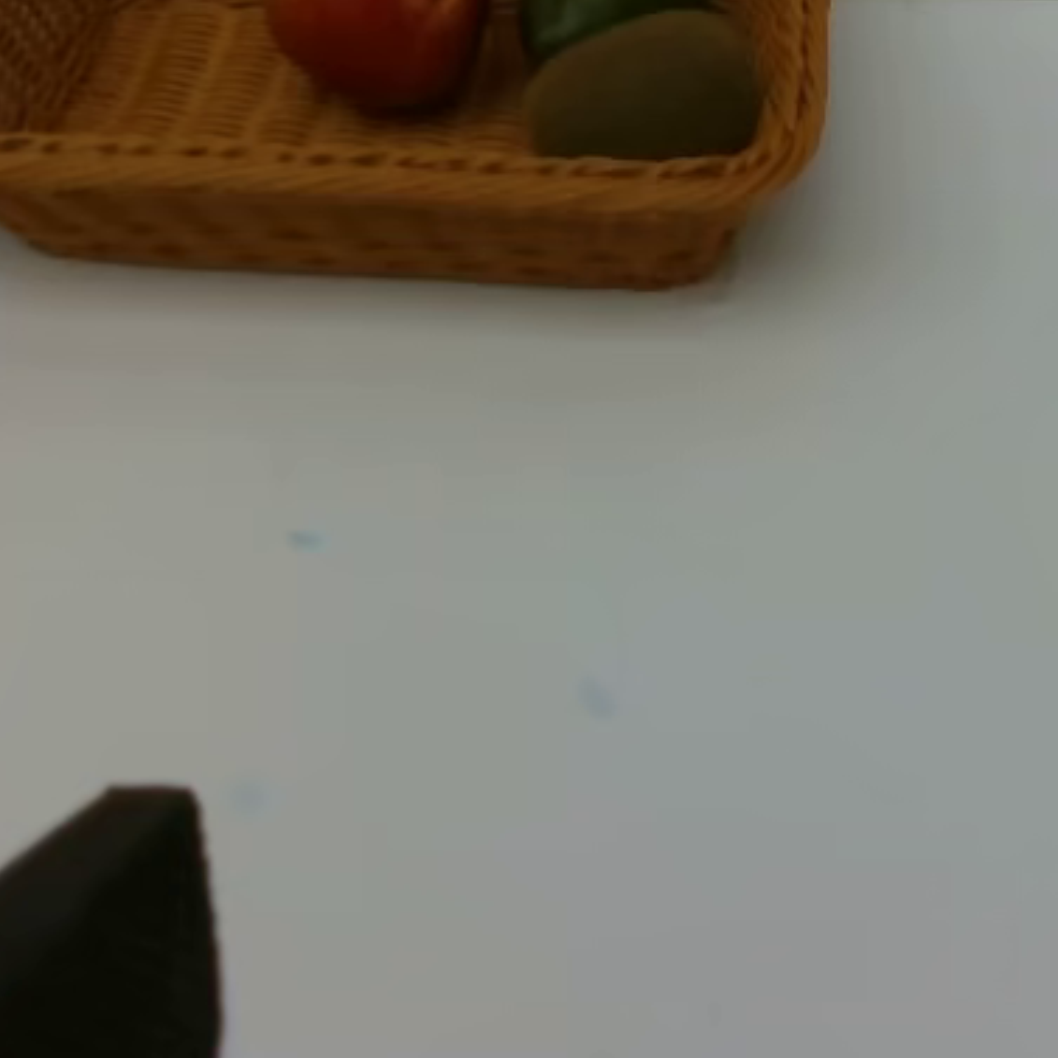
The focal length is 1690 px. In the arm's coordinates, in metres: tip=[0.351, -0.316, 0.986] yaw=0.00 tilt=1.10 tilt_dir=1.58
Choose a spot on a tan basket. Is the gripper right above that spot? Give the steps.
Tan basket: pixel (355, 220)
Where the gripper would land: below the picture
Offset right in the picture ≈ -0.130 m
Offset up in the picture ≈ 0.344 m
Picture right, in the arm's axes = (cos(yaw), sin(yaw)) = (cos(0.00), sin(0.00)) = (1.000, 0.000)
Picture up, in the arm's axes = (-sin(yaw), cos(yaw)) = (0.000, 1.000)
Move = offset right × picture right + offset up × picture up = -0.130 × (1.000, 0.000) + 0.344 × (0.000, 1.000) = (-0.130, 0.344) m
Target = tip + move = (0.351, -0.316) + (-0.130, 0.344) = (0.221, 0.028) m
Distance to move = √((-0.130)² + 0.344²) = 0.368 m
Lined up (within 0.02 m)? 0.368 ≥ 0.02, so no
